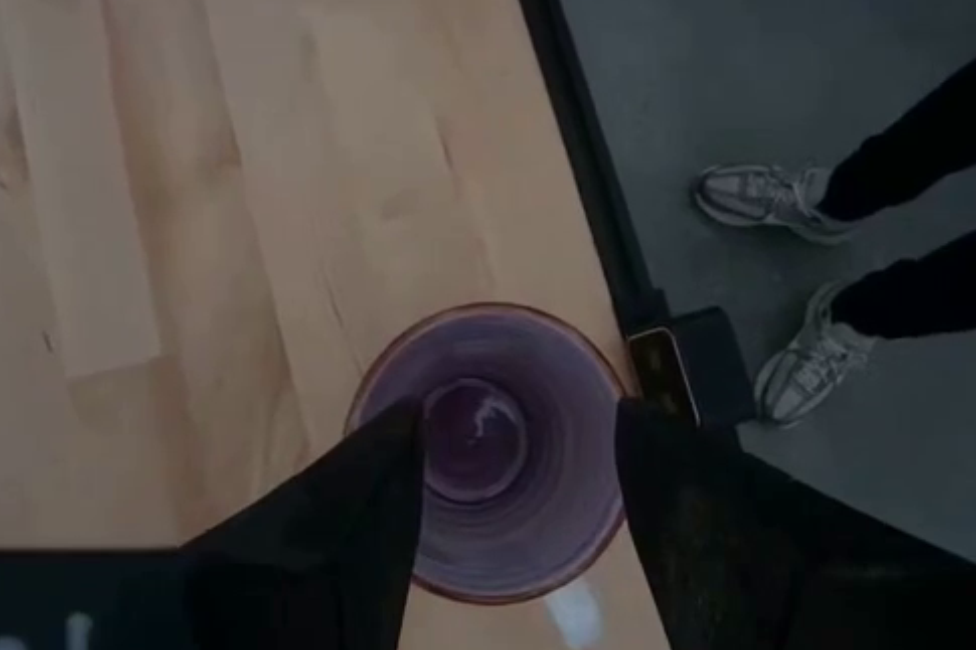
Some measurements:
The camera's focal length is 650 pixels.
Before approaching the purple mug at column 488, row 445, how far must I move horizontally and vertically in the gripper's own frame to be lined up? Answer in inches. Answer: Left 0.1 in, down 3.7 in
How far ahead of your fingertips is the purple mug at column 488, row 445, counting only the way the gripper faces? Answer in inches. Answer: 6.0 in
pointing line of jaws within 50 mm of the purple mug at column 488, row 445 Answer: Nope
